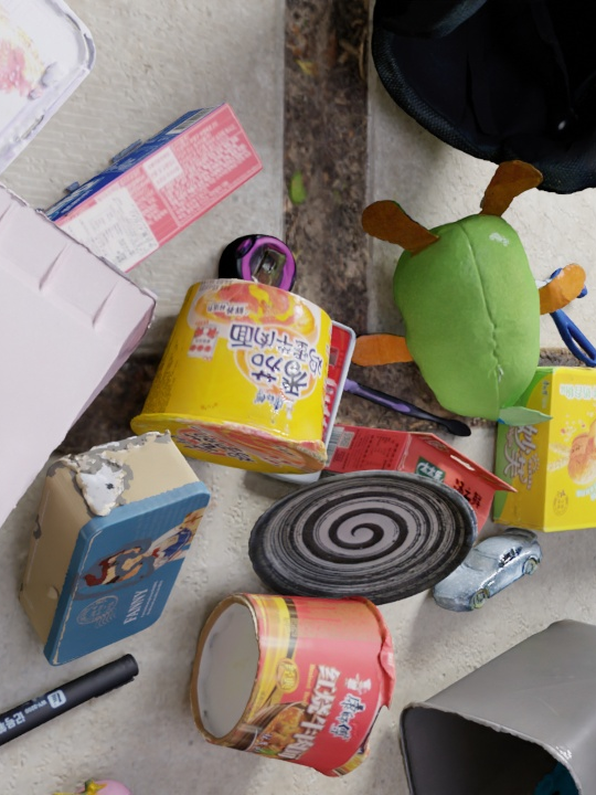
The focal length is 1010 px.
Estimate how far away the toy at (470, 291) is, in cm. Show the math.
Edge pixels: (504, 161), (504, 424)
Physical span ≈ 22.7 cm
Span in pixels = 424 - 161 = 263 px
Depth = focal length × physical span / span in pixels = 1010 × 22.7 / 263 = 87.2 cm
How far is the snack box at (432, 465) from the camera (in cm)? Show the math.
Edge pixels: (335, 425), (512, 491)
Physical span ≈ 15.5 cm
Span in pixels = √((512 - 335)² + (491 - 425)²) = 189 px
Depth = focal length × physical span / span in pixels = 1010 × 15.5 / 189 = 82.8 cm
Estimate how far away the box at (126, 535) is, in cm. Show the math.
Edge pixels: (138, 435), (87, 655)
Physical span ≈ 14.5 cm
Span in pixels = √((138 - 87)² + (655 - 435)²) = 226 px
Depth = focal length × physical span / span in pixels = 1010 × 14.5 / 226 = 64.8 cm
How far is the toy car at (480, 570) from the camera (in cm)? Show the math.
Edge pixels: (435, 602), (536, 536)
Physical span ≈ 11.4 cm
Span in pixels = √((536 - 435)² + (602 - 536)²) = 121 px
Depth = focal length × physical span / span in pixels = 1010 × 11.4 / 121 = 95.2 cm
